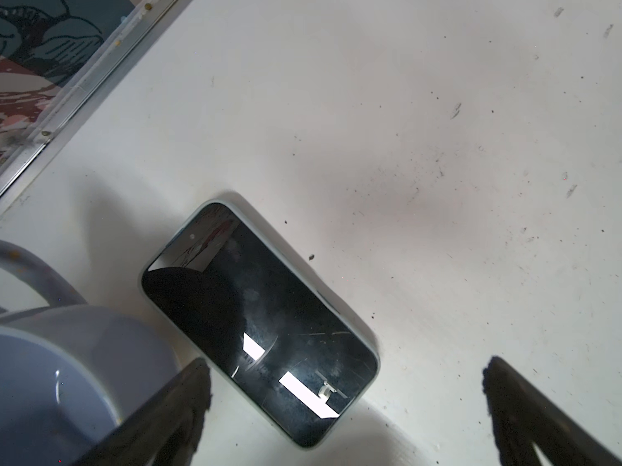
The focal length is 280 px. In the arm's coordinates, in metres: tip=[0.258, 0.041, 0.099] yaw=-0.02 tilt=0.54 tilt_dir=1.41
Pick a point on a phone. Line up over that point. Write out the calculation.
Phone: pixel (221, 282)
Where the gripper would land: (332, 307)
Gap right in the picture ≈ -0.068 m
Gap up in the picture ≈ 0.016 m
Picture right, in the arm's axes = (cos(yaw), sin(yaw)) = (cos(-0.02), sin(-0.02)) = (1.000, -0.020)
Picture up, in the arm's axes = (-sin(yaw), cos(yaw)) = (0.020, 1.000)
Move = gap right × picture right + gap up × picture up = -0.068 × (1.000, -0.020) + 0.016 × (0.020, 1.000) = (-0.068, 0.017) m
Goal = tip + move = (0.258, 0.041) + (-0.068, 0.017) = (0.190, 0.058) m
Length of the move = √((-0.068)² + 0.017²) = 0.070 m
Lined up before moving (within 0.02 m)? 0.070 ≥ 0.02, so no
